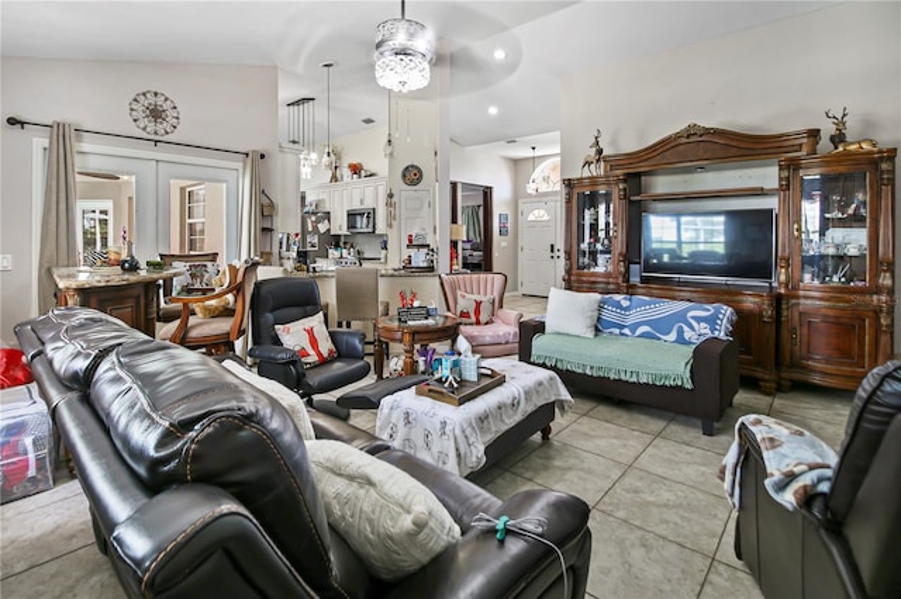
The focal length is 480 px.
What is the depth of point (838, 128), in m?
3.785
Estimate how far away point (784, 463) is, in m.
1.397
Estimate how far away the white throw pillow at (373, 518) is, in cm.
98.3
